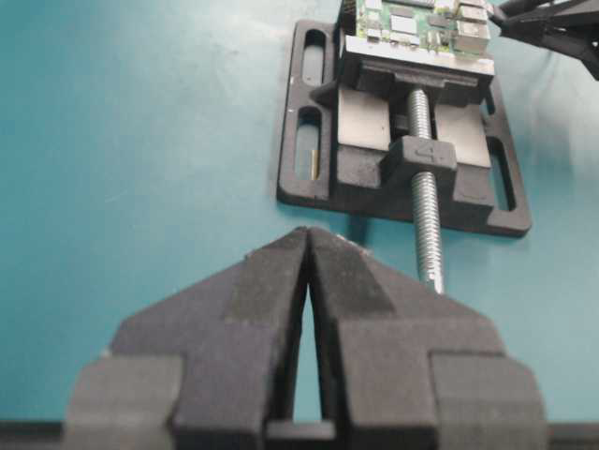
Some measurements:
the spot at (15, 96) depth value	39.4 cm
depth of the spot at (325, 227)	36.6 cm
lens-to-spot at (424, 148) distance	34.5 cm
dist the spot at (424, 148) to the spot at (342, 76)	9.3 cm
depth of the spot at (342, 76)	40.5 cm
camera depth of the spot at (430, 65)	39.3 cm
